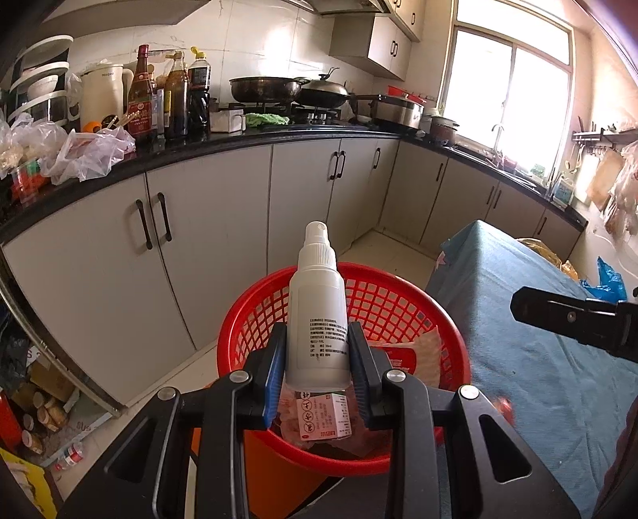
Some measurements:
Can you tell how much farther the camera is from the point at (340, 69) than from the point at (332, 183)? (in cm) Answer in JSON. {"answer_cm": 32.9}
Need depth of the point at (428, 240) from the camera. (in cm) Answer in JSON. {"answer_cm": 164.9}
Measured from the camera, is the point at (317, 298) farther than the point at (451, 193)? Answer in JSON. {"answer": false}
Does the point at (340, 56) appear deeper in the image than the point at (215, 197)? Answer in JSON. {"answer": true}
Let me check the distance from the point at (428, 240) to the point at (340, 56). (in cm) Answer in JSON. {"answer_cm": 146.1}
